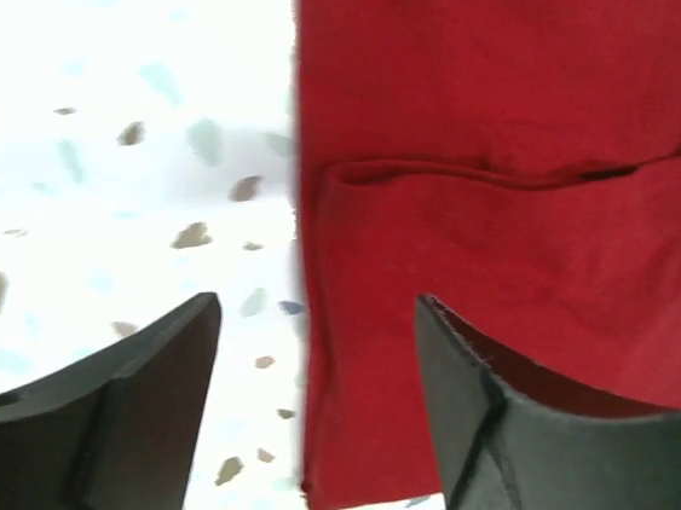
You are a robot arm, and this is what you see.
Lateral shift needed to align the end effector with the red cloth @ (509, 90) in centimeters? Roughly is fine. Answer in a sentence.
It's 8 cm right.
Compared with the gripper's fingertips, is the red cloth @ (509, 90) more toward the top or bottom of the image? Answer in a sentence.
The red cloth @ (509, 90) is nearer the top of the image than the gripper's fingertips.
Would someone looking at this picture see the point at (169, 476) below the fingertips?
Yes.
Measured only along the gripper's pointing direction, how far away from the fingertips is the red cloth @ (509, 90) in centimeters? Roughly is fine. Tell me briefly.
Looks like 10 cm.
